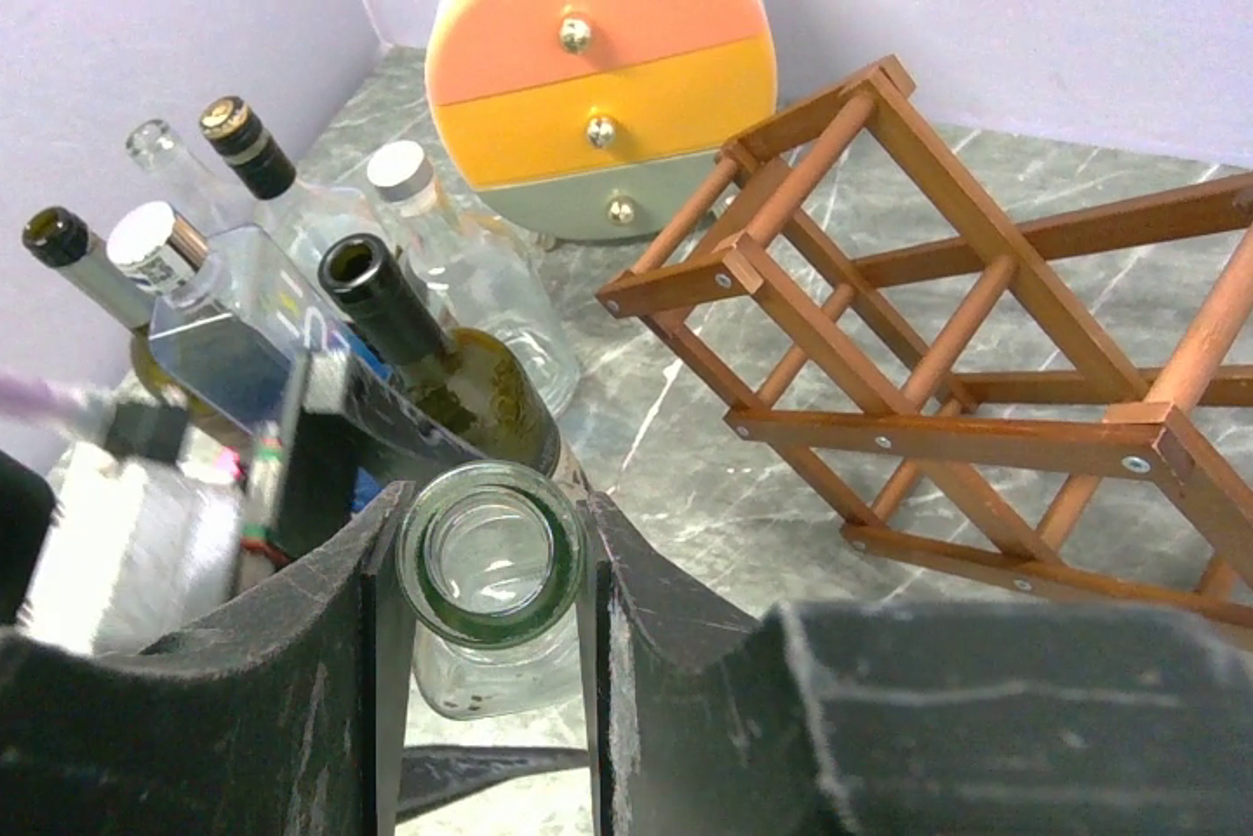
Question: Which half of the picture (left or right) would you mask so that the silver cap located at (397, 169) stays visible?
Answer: right

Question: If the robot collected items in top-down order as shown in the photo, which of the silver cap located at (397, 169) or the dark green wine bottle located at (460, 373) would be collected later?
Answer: the dark green wine bottle

